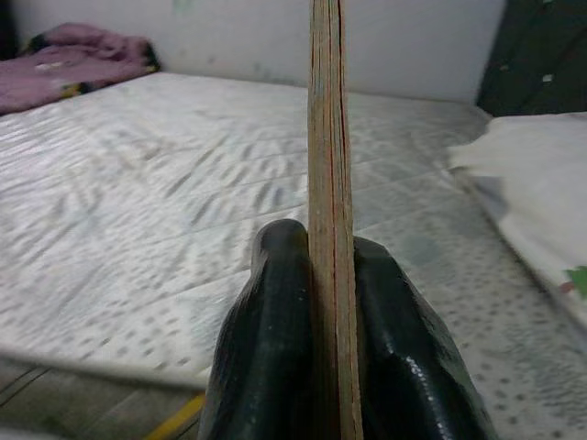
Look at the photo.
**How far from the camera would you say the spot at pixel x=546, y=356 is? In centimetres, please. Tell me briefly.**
Somewhere near 37.2 cm.

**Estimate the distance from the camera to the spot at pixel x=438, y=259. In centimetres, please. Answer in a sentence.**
It's 50.3 cm away.

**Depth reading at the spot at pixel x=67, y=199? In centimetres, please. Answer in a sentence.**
I'd say 55.9 cm.

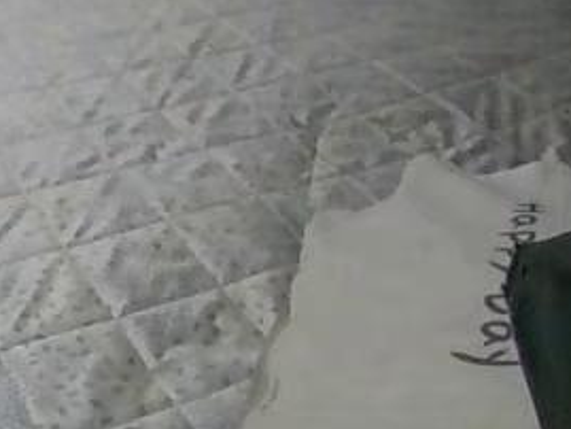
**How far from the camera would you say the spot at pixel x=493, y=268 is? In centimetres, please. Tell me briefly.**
Somewhere near 51.1 cm.

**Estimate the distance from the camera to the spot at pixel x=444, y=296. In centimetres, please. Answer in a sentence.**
It's 50.3 cm away.

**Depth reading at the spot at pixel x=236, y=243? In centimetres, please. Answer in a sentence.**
I'd say 77.8 cm.

